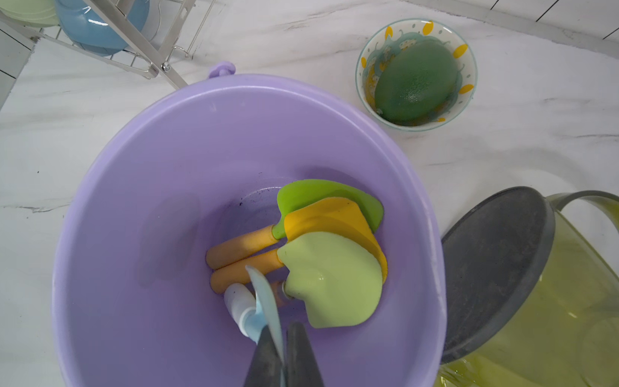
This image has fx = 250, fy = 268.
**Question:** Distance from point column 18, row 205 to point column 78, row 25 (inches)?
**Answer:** about 9.7 inches

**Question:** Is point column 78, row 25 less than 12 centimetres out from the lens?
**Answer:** no

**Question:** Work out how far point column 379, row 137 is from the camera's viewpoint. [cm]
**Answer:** about 13.7 centimetres

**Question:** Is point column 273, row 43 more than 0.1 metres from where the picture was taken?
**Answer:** yes

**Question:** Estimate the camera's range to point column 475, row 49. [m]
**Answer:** about 0.345 metres

